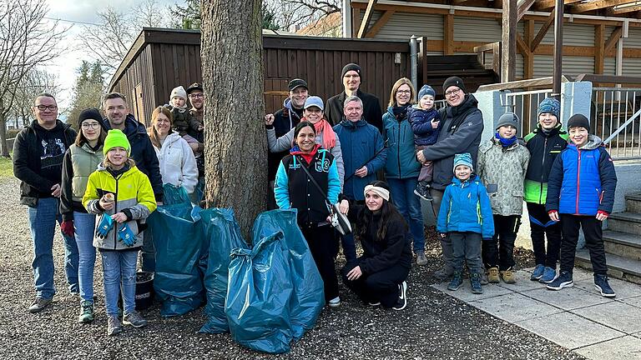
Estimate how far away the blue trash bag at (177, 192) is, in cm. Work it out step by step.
Endpoints: (163, 198), (191, 198)
Real size ≈ 24.2 cm
Size in pixels = 191 - 163 = 28 px
Focal length ≈ 490 px
Distance = focal length · real size / size in pixels = 490 · 24.2 / 28 = 423.5 cm
